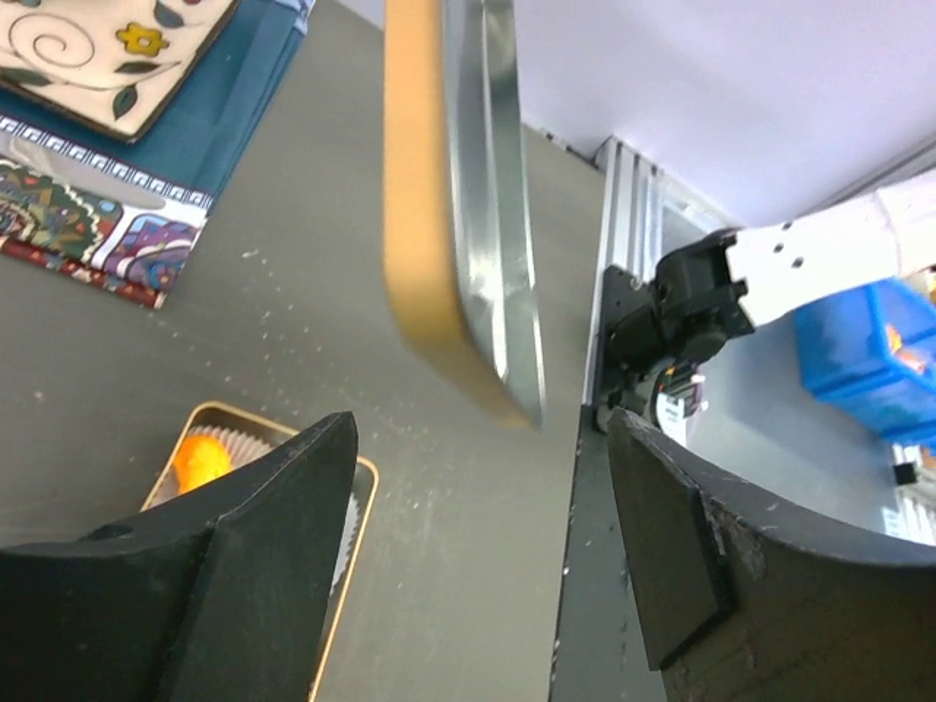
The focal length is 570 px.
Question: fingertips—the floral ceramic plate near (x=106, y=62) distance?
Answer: 436 mm

